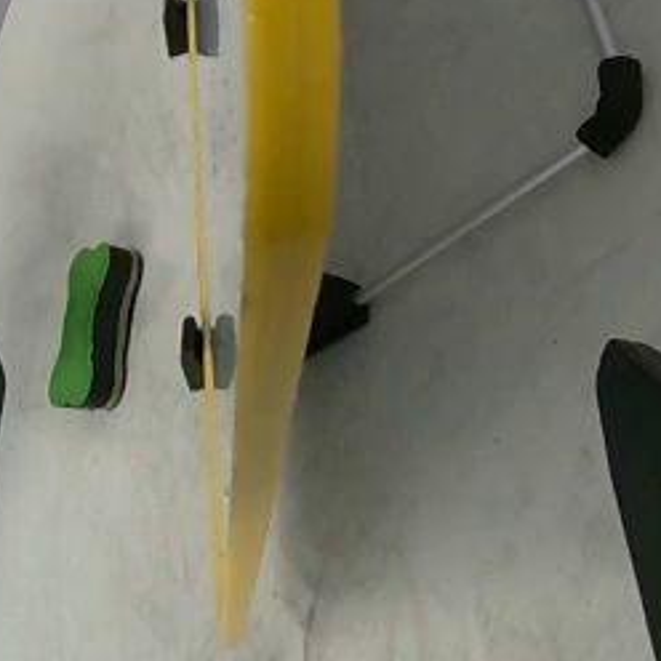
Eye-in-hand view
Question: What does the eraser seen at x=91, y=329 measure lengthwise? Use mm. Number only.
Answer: 72

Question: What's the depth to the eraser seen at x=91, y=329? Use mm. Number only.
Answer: 446

